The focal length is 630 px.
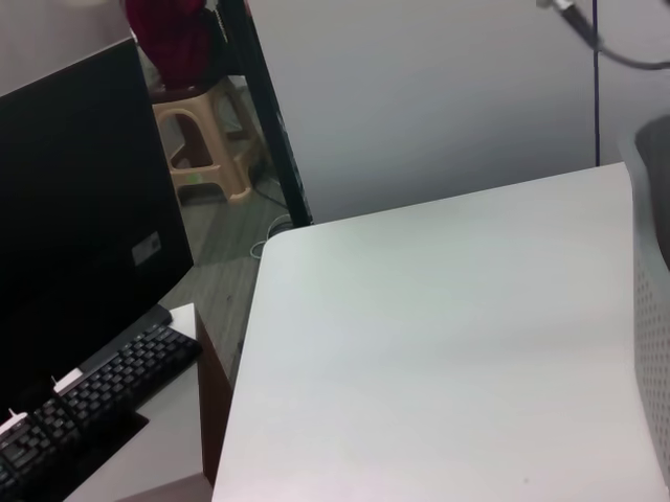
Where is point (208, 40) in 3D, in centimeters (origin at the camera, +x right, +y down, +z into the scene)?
(-47.7, -77.6, 230.4)

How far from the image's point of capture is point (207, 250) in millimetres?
2260

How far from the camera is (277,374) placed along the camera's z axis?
0.568m

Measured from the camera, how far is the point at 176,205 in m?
0.906

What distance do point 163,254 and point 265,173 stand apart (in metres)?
1.802

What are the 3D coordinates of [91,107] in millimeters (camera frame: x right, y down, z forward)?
(-287, -171, 737)

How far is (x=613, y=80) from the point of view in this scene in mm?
768

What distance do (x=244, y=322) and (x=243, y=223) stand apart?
60.2 centimetres

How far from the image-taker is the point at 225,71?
243.3cm

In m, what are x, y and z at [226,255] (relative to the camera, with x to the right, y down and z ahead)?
(-0.398, 0.002, 2.201)

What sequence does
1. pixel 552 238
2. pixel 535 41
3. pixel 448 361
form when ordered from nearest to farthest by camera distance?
1. pixel 448 361
2. pixel 552 238
3. pixel 535 41

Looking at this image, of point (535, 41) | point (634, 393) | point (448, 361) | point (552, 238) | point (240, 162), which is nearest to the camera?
point (634, 393)

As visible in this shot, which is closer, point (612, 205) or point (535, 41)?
point (612, 205)

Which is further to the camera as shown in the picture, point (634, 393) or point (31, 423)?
point (31, 423)

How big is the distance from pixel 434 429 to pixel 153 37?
2.062m

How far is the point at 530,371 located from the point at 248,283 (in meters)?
1.590

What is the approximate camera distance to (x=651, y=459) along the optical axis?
415mm

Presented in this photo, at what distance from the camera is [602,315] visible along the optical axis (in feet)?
1.735

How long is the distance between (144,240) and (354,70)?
36.2 cm

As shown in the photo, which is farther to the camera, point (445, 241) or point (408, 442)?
point (445, 241)

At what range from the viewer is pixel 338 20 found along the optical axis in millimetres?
745

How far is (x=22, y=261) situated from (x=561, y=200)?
59.7 cm

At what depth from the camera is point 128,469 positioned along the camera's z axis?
797 millimetres
